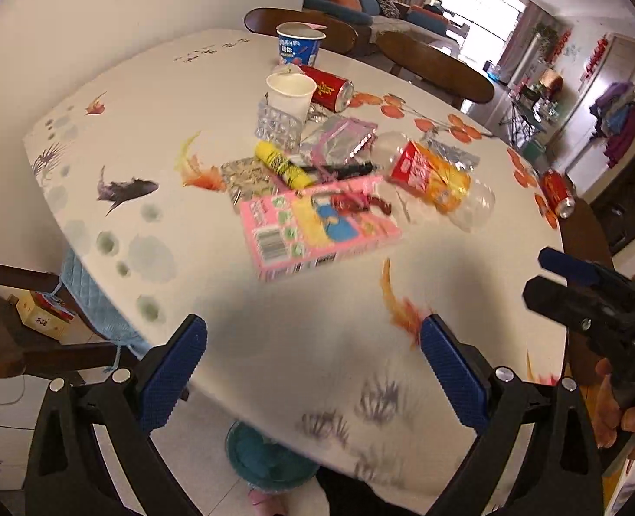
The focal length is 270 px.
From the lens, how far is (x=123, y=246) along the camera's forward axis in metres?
0.25

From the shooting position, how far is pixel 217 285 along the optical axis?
0.25 metres

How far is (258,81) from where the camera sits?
0.46 metres

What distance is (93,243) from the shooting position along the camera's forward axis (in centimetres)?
24.1

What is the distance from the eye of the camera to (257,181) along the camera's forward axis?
0.32 meters

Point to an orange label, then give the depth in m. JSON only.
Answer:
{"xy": [435, 176], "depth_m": 0.309}

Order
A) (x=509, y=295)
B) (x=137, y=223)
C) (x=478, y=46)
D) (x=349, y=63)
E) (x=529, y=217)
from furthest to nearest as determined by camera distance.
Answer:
(x=478, y=46) > (x=349, y=63) > (x=529, y=217) > (x=509, y=295) > (x=137, y=223)

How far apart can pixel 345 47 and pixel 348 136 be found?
1.776 ft

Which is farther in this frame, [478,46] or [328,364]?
[478,46]

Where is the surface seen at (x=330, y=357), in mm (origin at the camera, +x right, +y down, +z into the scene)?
(13, 94, 239)

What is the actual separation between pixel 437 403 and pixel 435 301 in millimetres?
116

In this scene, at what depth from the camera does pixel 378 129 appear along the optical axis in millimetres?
429

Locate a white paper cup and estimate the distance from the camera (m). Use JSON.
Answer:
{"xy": [290, 96], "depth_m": 0.290}

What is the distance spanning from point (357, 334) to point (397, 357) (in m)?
0.05

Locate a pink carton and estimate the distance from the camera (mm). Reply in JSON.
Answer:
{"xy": [318, 228], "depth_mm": 271}

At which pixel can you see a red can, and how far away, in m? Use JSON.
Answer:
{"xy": [329, 88], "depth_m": 0.380}

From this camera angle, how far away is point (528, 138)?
217.7 centimetres

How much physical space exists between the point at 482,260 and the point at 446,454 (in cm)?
25.9

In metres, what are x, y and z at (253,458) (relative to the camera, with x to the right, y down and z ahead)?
(-0.189, 0.612, 0.627)

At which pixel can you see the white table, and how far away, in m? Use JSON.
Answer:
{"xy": [139, 107], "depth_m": 0.372}

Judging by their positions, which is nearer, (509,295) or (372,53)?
(509,295)

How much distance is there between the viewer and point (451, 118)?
0.53 metres

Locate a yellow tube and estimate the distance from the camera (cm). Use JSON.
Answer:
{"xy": [282, 163], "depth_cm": 30.9}
